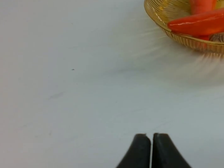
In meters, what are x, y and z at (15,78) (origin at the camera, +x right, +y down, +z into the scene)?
(-0.126, -0.007, 0.392)

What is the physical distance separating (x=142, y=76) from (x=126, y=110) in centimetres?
5.8

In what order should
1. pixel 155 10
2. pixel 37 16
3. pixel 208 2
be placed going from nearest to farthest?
pixel 208 2, pixel 155 10, pixel 37 16

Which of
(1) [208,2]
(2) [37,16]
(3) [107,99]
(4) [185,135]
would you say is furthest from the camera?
(2) [37,16]

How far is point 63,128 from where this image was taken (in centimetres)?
30.6

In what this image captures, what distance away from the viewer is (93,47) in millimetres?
412

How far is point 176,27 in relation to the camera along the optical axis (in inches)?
12.56

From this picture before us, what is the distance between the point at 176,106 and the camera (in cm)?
29.5

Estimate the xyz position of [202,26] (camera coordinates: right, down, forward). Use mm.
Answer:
(104, -66, 318)

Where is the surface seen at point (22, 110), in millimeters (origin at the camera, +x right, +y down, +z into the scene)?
(-102, 31, 341)

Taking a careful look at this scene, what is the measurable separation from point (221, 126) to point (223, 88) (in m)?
0.053

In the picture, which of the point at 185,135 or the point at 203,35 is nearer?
the point at 185,135

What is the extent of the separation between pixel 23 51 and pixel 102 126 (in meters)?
0.209

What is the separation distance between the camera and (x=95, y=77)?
36.1cm

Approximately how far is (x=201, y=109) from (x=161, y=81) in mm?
63

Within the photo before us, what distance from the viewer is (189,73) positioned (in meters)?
0.328

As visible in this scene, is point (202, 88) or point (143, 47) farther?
point (143, 47)

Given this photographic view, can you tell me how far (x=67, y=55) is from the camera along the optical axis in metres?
0.410

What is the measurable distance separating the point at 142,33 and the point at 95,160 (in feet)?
0.706

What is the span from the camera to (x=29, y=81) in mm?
381

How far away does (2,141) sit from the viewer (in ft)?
1.023

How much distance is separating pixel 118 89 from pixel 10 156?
13.2 centimetres

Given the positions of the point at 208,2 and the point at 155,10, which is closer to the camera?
the point at 208,2
